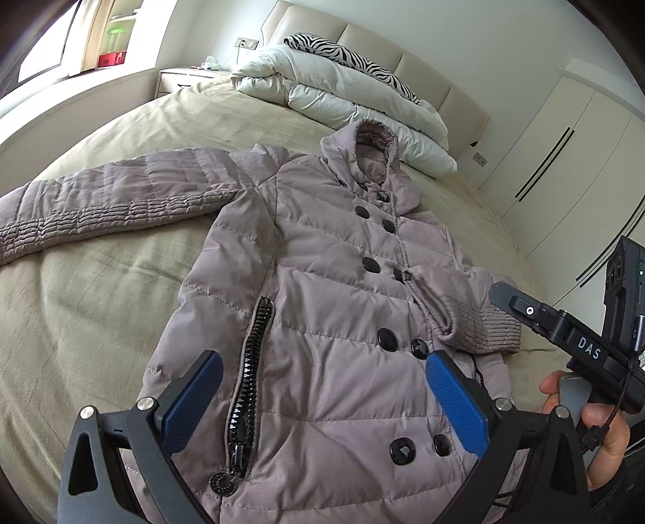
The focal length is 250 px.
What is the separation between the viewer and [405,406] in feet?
0.65

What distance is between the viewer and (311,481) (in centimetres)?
12.8

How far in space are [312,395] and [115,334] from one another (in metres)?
0.17

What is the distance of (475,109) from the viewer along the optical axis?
1.39 meters

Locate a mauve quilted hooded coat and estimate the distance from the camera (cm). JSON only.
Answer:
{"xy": [319, 282], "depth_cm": 25.3}

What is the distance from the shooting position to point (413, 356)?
0.797 ft

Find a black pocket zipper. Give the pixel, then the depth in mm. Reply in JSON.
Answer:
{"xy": [250, 387], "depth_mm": 160}

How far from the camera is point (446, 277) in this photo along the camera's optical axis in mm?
355

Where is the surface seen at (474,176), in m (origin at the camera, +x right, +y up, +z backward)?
(1.540, 1.037, -2.008)

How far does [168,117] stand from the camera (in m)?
0.38

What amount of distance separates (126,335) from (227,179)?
0.738 feet

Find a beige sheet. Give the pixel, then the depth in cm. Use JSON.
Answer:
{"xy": [121, 306], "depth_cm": 15.9}

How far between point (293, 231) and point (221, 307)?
0.463 ft

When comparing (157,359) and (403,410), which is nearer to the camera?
(157,359)

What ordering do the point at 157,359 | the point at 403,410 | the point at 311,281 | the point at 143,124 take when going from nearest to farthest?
the point at 157,359 → the point at 403,410 → the point at 311,281 → the point at 143,124

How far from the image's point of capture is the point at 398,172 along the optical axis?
21.23 inches

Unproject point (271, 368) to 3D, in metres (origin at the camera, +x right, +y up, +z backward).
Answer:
(-0.041, -0.071, -0.183)

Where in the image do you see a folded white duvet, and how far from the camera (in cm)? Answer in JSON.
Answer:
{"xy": [343, 93], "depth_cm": 71.3}

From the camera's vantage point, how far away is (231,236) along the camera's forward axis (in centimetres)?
22.9

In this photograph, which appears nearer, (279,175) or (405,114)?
(279,175)

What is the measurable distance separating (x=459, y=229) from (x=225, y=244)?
68.2 centimetres
